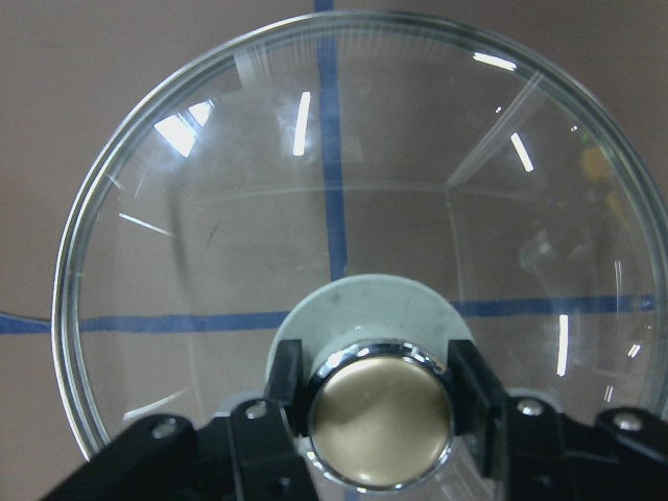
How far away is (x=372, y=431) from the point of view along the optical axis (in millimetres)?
132

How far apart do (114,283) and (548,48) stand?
26.0 centimetres

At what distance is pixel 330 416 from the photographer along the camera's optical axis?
5.21 inches

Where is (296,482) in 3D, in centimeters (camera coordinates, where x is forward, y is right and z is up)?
(8.6, -0.7, -4.1)

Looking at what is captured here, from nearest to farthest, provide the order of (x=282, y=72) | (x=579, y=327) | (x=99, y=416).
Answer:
(x=99, y=416)
(x=282, y=72)
(x=579, y=327)

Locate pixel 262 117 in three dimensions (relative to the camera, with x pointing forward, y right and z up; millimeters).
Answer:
(251, -38, 70)

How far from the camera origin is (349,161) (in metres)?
0.256

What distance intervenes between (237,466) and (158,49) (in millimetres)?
228

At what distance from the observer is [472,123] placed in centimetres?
25.2

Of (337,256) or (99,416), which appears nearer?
(99,416)

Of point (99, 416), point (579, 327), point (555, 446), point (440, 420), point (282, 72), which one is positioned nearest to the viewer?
point (555, 446)

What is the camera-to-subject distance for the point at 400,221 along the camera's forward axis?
0.259 m

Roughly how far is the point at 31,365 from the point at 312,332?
21.0 centimetres

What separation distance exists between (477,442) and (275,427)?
2.13 inches

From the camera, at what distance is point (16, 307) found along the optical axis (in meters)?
0.271

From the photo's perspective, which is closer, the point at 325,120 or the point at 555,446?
the point at 555,446

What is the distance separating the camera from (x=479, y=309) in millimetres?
263

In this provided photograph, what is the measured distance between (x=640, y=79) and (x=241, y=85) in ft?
0.671

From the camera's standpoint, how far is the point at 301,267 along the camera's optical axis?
26.3cm

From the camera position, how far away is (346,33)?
0.194m

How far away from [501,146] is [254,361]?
176mm

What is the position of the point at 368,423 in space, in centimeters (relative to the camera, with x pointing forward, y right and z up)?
(13.2, 0.9, -4.7)

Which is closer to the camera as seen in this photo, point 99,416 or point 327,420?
point 327,420
